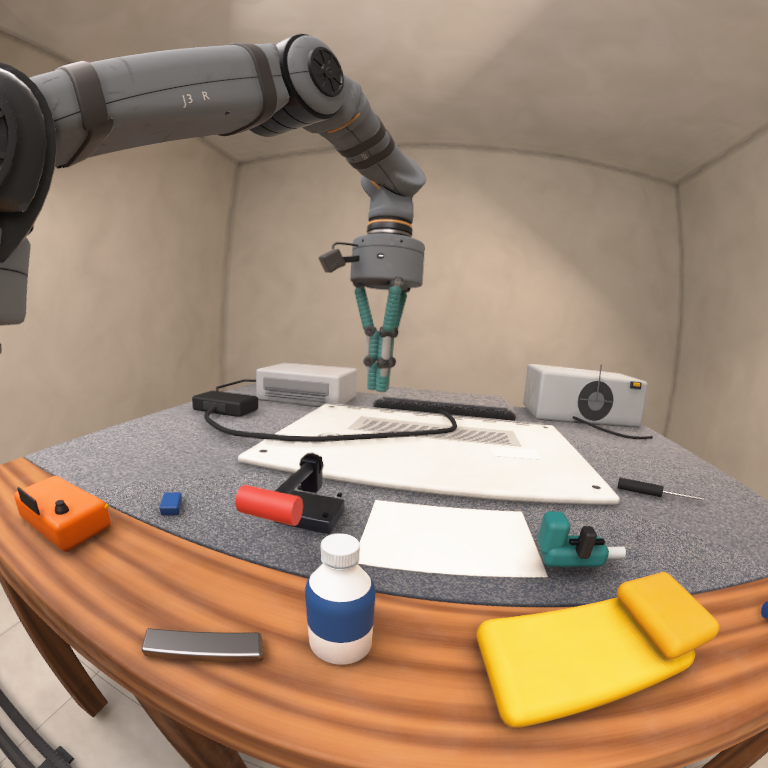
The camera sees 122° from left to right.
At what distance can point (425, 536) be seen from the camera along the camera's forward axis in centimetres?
53.8

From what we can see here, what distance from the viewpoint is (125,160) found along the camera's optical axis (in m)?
1.537

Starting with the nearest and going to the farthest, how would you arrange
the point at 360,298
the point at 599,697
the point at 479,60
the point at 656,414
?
the point at 599,697 < the point at 360,298 < the point at 479,60 < the point at 656,414

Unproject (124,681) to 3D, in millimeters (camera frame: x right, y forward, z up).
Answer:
(-283, 223, -325)

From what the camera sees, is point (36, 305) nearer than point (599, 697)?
No

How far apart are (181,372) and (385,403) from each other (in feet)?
6.404

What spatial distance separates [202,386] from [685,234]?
13.809ft

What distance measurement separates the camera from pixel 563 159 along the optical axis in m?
2.218

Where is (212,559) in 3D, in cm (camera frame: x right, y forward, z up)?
(-24.0, 42.6, -24.6)

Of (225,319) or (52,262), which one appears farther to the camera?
(225,319)

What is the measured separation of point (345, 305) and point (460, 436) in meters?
1.943

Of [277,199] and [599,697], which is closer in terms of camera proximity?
[599,697]

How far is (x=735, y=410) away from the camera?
4.946ft

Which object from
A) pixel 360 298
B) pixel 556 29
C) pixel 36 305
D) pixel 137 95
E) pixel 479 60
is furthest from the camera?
pixel 479 60

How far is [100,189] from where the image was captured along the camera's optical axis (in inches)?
56.30

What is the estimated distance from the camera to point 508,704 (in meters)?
0.209

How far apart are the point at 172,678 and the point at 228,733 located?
76 mm

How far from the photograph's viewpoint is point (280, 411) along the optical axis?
126.3 cm

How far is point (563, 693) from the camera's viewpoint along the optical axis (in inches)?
8.09

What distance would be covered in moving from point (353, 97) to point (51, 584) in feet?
2.244

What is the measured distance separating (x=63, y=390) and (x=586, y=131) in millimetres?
3606

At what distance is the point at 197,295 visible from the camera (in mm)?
2563

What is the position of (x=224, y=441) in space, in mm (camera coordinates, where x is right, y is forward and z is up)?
(-431, 903, -155)
